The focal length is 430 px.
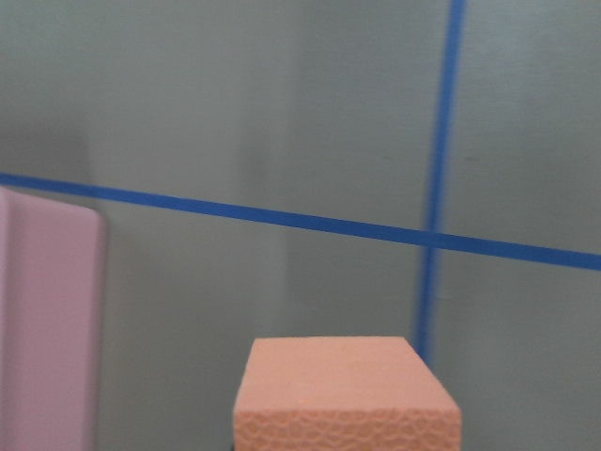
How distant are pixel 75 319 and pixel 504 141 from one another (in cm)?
32.4

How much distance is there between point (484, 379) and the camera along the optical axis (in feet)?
0.90

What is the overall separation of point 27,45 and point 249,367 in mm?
370

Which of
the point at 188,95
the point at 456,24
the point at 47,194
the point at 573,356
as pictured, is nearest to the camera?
the point at 573,356

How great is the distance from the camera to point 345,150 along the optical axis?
299 millimetres

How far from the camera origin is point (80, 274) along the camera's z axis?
0.32 meters

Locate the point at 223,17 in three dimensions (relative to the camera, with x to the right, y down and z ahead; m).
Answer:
(-0.058, -0.154, 0.322)

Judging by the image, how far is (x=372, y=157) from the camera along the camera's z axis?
295mm

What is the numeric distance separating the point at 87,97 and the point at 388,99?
236mm

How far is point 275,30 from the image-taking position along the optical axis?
1.026 ft

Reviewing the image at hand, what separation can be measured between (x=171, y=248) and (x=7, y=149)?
172mm

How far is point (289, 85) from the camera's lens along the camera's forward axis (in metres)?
0.31

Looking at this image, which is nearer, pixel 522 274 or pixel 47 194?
pixel 522 274

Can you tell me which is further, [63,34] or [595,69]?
[63,34]

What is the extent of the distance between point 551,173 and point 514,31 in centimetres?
9.4

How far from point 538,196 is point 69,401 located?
353 millimetres

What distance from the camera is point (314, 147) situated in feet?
1.00

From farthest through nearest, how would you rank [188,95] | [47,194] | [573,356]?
[47,194] → [188,95] → [573,356]

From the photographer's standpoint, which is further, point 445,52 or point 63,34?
point 63,34

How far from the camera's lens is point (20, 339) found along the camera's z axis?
27.9cm

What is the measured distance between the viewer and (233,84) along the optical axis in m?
0.32

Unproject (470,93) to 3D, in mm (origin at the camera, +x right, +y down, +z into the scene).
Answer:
(110, -85, 282)

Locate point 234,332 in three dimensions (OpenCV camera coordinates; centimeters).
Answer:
(-4.8, 7.8, 31.3)
